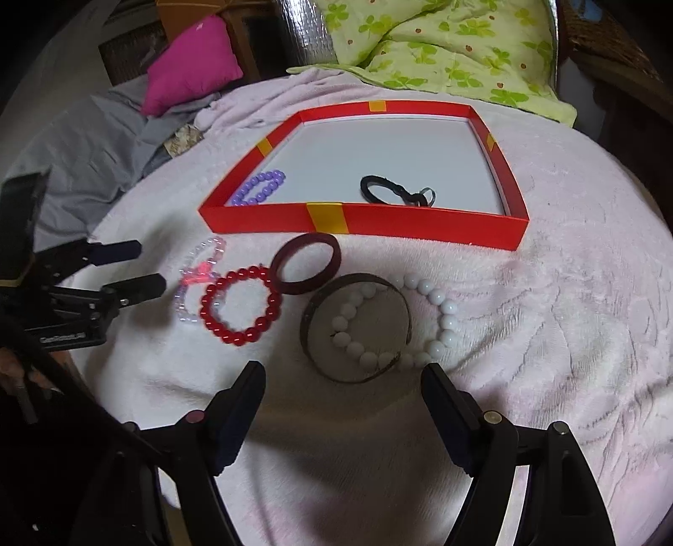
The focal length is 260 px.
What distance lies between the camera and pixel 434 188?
0.197 metres

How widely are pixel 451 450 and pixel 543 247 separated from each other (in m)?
0.168

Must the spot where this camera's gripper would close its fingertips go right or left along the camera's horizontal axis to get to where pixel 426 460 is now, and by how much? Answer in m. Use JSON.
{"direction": "right", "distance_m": 0.039}

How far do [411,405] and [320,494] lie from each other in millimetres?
65

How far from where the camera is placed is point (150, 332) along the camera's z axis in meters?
0.178

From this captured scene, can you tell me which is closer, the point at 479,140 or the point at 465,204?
the point at 465,204

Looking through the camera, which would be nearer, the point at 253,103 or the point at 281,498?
the point at 281,498

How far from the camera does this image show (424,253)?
16.4 centimetres

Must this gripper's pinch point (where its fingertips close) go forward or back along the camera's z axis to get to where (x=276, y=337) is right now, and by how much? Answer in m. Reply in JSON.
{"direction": "forward", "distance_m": 0.023}

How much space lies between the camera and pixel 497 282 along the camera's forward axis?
0.143 meters

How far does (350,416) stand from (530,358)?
104mm

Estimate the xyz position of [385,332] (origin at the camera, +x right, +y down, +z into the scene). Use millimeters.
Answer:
(24, 20, 140)

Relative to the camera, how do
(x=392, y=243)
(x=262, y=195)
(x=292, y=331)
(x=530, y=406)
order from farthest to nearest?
(x=262, y=195)
(x=392, y=243)
(x=292, y=331)
(x=530, y=406)

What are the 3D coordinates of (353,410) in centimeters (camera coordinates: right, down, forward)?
(0.6, 5.7, 12.0)

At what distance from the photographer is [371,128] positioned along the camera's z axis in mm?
289

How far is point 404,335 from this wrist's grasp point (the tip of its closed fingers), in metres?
0.037

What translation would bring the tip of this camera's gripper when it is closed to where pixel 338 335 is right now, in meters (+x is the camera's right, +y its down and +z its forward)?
(-0.003, -0.014, 0.015)

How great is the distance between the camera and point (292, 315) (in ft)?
0.519

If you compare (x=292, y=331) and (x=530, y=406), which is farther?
(x=292, y=331)

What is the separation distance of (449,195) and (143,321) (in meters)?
0.292

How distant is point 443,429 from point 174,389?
0.167 m

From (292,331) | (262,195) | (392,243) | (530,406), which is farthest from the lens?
(262,195)

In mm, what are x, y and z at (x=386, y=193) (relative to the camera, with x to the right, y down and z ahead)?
(38, -85, 202)

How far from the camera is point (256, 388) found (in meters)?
0.099

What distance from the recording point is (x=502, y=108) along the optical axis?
352mm

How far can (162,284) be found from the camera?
160mm

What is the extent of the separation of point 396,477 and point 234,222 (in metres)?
0.218
